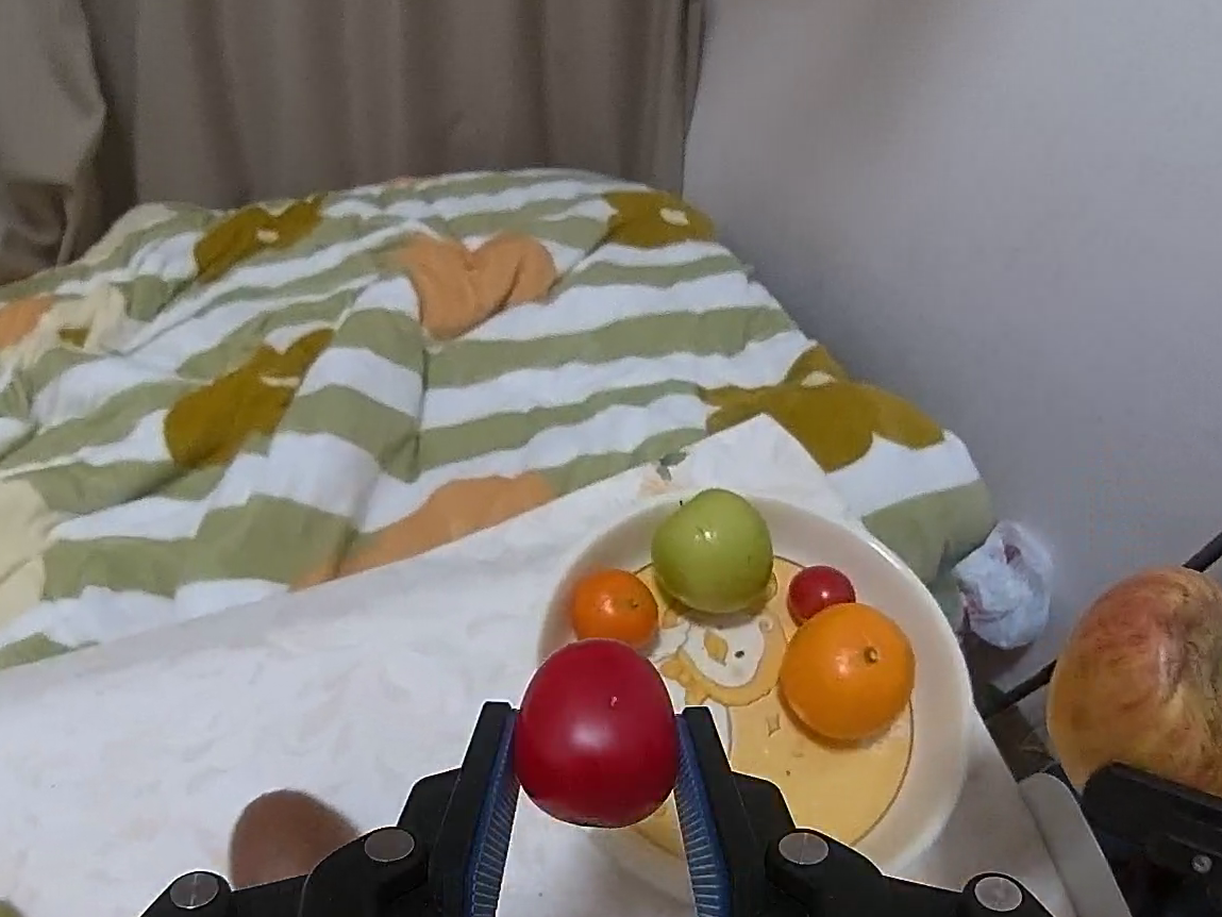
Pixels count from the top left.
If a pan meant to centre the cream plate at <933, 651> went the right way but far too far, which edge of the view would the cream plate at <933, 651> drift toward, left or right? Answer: Left.
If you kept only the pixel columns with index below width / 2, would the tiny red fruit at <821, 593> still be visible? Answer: No.
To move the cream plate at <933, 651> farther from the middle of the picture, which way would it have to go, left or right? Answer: Right.
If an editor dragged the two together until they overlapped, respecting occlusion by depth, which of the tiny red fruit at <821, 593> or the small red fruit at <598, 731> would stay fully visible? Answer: The small red fruit.
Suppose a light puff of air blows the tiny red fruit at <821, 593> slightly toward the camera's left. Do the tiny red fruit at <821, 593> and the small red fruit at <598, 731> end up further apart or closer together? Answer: Closer together.
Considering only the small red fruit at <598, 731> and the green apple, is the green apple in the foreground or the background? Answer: The background.
